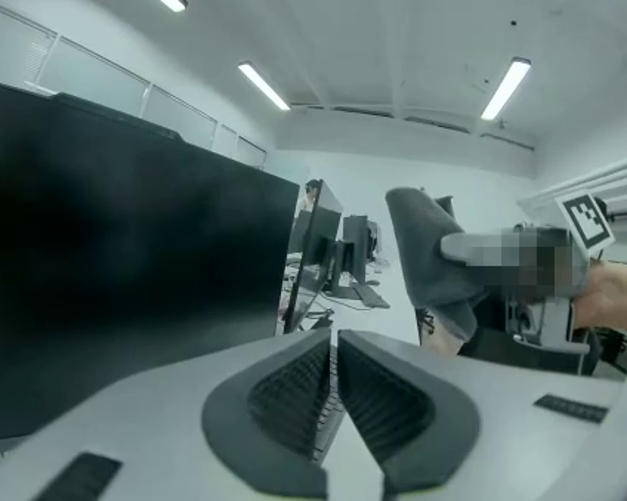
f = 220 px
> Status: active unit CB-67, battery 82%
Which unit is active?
The active unit is CB-67.
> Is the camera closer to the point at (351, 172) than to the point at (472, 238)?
no
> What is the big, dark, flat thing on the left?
A computer monitor
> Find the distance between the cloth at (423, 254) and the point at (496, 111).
3.18 m
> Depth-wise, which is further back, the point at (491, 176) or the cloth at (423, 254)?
the point at (491, 176)
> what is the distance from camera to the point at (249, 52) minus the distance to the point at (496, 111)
0.81 m
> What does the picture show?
A gripper's view of an office with monitors on desks and a grey cloth held up on the right.
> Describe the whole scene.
A pair of dark gripper fingers points into a bright office with white walls and ceiling lights. A big dark monitor fills the left side, with more monitors and a keyboard on desks beyond it. On the right, a hand is near another device with a black-and-white square marker, next to a grey cloth.
